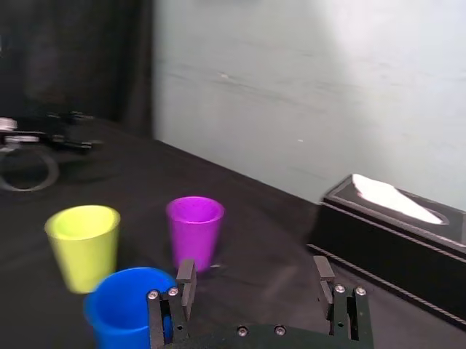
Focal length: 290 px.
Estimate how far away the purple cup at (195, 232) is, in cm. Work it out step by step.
Actual size ~ 5.9 cm
Edge pixels: (170, 228), (217, 237)
Size in the image = sqrt((217 - 170)**2 + (237 - 228)**2) = 48 px
Distance = focal length * actual size / size in the image = 290 * 5.9 / 48 = 35.6 cm
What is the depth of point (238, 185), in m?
0.615
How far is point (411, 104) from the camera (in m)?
0.649
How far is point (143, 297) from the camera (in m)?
0.261
